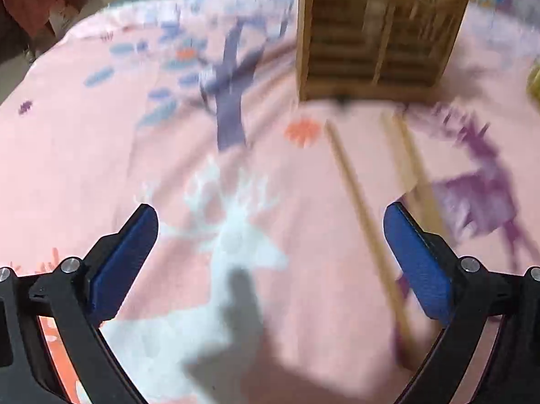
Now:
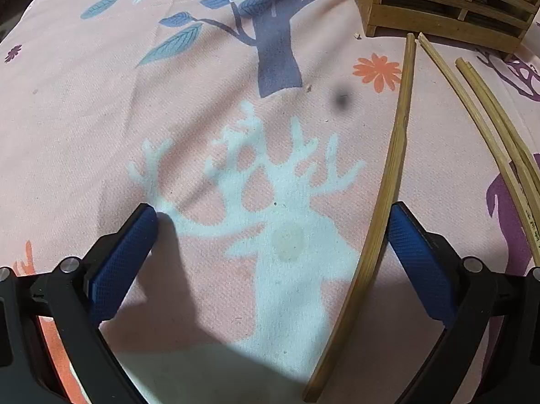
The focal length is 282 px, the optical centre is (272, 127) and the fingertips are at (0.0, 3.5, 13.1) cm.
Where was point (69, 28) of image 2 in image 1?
[74, 92]
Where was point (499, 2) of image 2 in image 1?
[408, 64]
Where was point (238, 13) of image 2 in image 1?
[204, 91]
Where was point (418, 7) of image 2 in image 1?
[338, 79]
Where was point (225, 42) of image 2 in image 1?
[194, 114]
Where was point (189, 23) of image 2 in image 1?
[169, 96]
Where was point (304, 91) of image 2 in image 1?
[247, 148]
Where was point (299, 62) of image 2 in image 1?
[245, 128]
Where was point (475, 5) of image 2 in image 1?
[386, 70]
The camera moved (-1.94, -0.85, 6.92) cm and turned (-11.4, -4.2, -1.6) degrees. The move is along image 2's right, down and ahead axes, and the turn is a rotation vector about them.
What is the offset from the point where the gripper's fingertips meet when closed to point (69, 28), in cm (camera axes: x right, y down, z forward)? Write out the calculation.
Match in image 1: (74, 92)
Lens distortion: too large to triangulate
Depth by eye ≈ 19.5 cm
Right of the camera ≈ -18.4 cm
Down from the camera ≈ -9.1 cm
From the fingertips = (right, down, depth) − fingertips = (-18.4, -9.1, 19.5) − (0.0, 3.5, 13.1) = (-18.4, -12.6, 6.4) cm
Would the fingertips close on that exact spot? no
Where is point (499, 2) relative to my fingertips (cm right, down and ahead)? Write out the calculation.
Match in image 1: (408, 64)
Lens distortion: too large to triangulate
Depth by eye ≈ 13.8 cm
Right of the camera ≈ 16.4 cm
Down from the camera ≈ -9.1 cm
From the fingertips = (right, down, depth) − fingertips = (16.4, -9.1, 13.8) − (0.0, 3.5, 13.1) = (16.4, -12.6, 0.7) cm
Would the fingertips close on that exact spot? no
